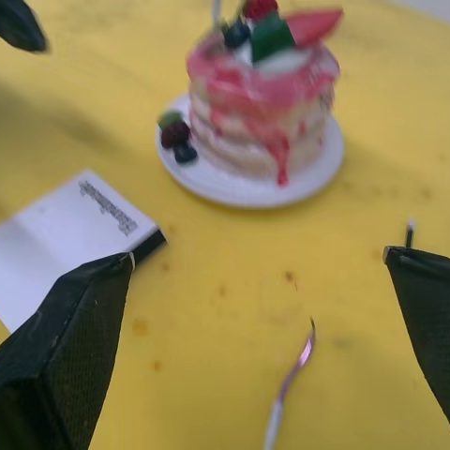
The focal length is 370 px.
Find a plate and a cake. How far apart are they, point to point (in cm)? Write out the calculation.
Plate: pixel (212, 183), depth ~ 21.6 cm
Cake: pixel (263, 72), depth ~ 18.0 cm
Difference in the image plane ~ 5.8 cm
Depth difference = 21.6 - 18.0 = 3.6 cm
Total distance = sqrt(difference in the image plane**2 + depth difference**2) = sqrt(5.8**2 + 3.6**2) = 6.8 cm
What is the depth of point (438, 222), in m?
0.21
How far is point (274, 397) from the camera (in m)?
0.16
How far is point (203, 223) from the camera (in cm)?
21.4
